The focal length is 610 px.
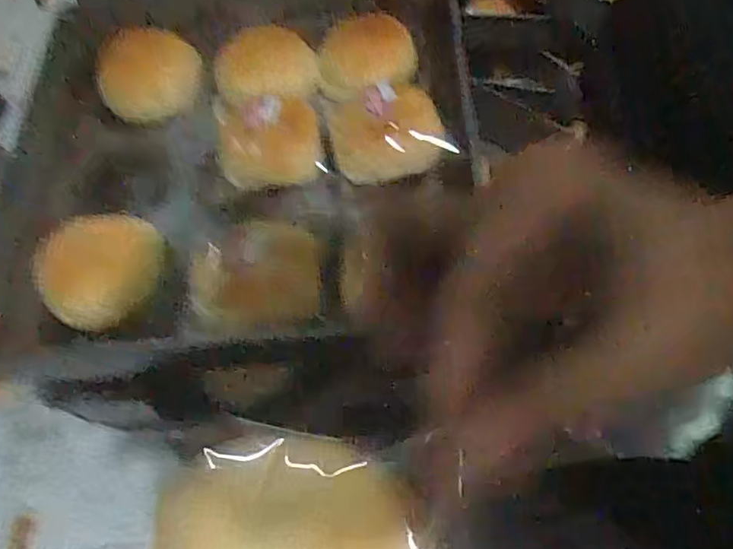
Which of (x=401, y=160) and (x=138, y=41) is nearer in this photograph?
(x=401, y=160)

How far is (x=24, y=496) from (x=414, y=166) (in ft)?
2.263

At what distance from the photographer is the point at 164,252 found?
1.628ft

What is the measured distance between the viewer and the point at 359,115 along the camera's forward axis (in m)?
0.519

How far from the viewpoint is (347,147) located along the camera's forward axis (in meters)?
0.510

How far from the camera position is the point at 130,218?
1.677 ft

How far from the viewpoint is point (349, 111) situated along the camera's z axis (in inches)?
20.75

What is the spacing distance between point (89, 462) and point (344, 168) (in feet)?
1.880

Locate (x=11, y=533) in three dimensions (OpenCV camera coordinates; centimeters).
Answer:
(-45.7, 33.3, 78.9)

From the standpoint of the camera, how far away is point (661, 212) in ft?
0.549

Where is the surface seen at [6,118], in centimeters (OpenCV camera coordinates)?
(-66.3, -28.8, 111.3)

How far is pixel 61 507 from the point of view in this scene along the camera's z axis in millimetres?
797

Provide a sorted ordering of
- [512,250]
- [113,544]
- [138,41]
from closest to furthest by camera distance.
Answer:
[512,250]
[138,41]
[113,544]

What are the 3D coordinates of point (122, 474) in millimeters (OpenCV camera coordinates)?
(-321, 262, 802)

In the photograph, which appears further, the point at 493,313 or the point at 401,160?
the point at 401,160

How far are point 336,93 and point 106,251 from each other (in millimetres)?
239

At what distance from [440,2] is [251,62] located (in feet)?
0.783

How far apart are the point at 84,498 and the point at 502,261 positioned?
2.655 feet

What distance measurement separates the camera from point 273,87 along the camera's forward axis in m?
0.535

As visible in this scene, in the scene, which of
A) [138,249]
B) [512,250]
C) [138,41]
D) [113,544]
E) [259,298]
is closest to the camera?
[512,250]

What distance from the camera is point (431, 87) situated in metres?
0.562

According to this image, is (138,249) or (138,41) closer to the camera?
(138,249)

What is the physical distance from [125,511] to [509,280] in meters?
0.782
